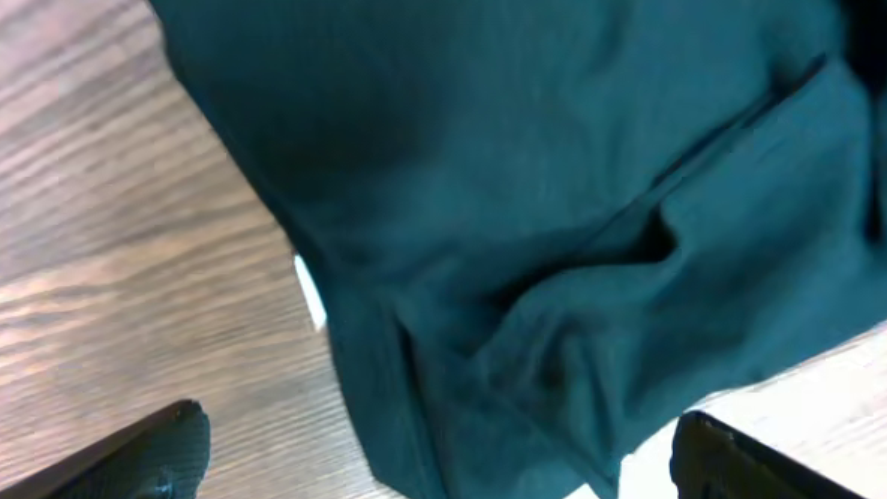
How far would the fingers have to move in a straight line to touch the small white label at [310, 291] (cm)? I estimate 9.8 cm.
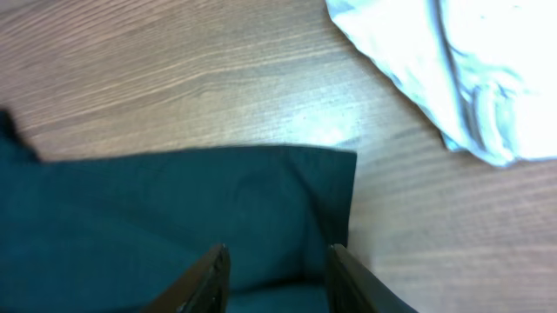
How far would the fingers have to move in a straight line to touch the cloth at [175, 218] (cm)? I estimate 25.0 cm.
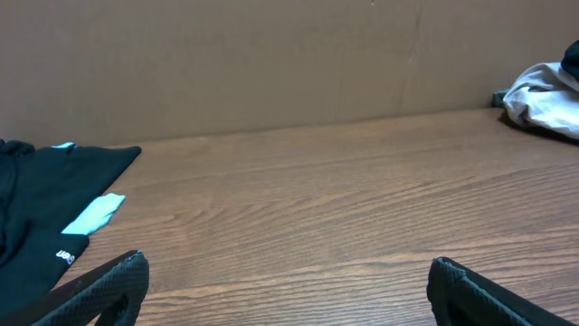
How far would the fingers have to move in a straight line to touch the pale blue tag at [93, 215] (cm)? I estimate 39.6 cm.
